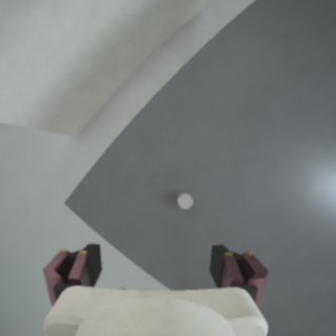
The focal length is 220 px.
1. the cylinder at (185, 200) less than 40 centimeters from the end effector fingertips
yes
